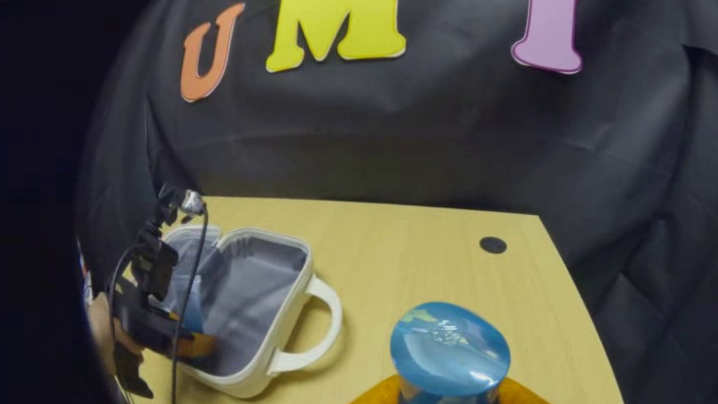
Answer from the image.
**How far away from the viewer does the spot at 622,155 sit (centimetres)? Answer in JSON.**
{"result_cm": 58.3}

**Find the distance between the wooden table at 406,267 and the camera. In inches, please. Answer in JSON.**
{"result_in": 21.8}

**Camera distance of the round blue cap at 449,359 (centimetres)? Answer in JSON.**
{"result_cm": 7.3}

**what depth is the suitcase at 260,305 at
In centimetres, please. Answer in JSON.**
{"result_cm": 46.5}

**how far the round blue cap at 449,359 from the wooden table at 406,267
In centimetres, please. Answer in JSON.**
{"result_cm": 49.2}

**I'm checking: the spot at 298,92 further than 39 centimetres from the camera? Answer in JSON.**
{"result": true}

